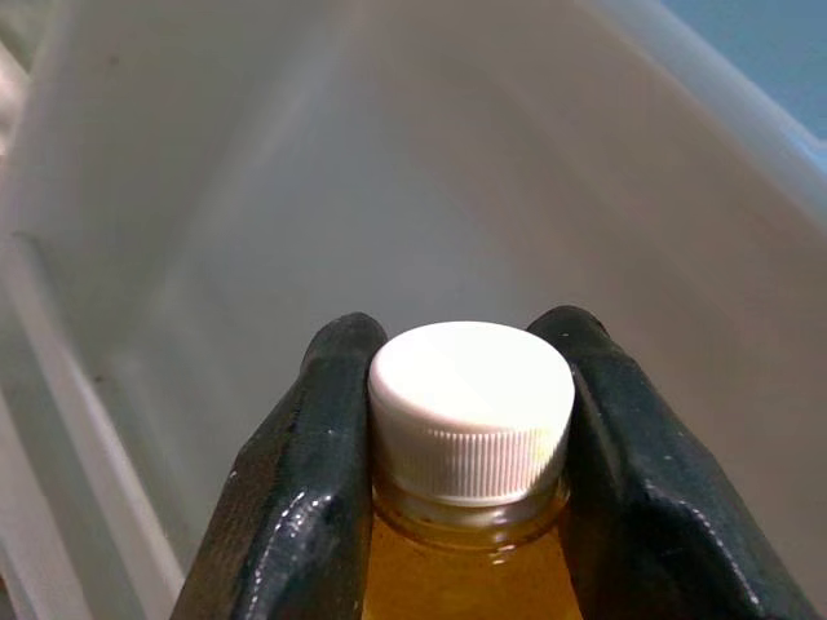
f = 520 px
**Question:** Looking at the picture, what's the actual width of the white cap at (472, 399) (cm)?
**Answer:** That'd be about 2.5 cm.

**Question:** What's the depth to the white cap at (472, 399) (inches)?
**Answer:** It's about 2.5 in away.

